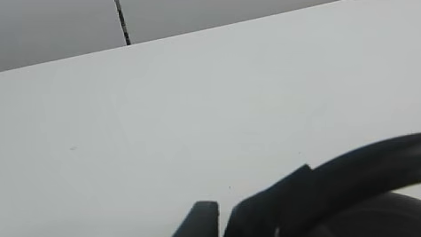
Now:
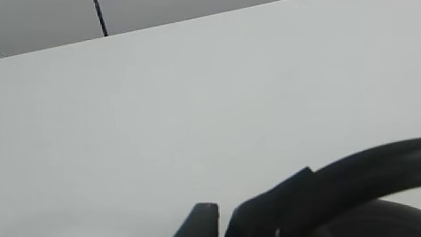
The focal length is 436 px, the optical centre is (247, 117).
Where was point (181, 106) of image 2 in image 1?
[207, 111]
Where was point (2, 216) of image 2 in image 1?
[30, 221]
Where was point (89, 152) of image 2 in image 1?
[117, 157]
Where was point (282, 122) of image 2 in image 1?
[311, 127]
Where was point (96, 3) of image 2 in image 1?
[120, 14]
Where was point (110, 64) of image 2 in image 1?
[135, 72]
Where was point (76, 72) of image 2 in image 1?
[101, 80]
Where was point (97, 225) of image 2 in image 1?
[127, 230]
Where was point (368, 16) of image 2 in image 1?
[392, 22]
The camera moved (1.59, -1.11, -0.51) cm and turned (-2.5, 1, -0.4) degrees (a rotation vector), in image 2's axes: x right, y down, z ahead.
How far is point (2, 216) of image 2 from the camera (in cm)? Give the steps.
In image 1: (30, 221)
Lens distortion: small
With the camera's turn undone = (30, 221) rotated by (2.5, -1, 0.4) degrees = (22, 200)
Disparity in x = 22 - 2 = 20 px
Pixels from centre = 22 - 247 = -225 px
Depth = (focal length * move right - pixels from centre * move ahead) / disparity = (436 * 1.59 - (-225) * (-0.51)) / 20 = (693.24 - 114.75) / 20 = 578.49 / 20 = 28.9 cm
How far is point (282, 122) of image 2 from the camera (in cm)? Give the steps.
In image 1: (311, 127)
Lens distortion: small
With the camera's turn undone = (311, 127) rotated by (2.5, -1, 0.4) degrees = (303, 108)
Disparity in x = 303 - 282 = 21 px
Pixels from centre = 303 - 247 = 56 px
Depth = (focal length * move right - pixels from centre * move ahead) / disparity = (436 * 1.59 - 56 * (-0.51)) / 21 = (693.24 - (-28.56)) / 21 = 721.8 / 21 = 34.4 cm
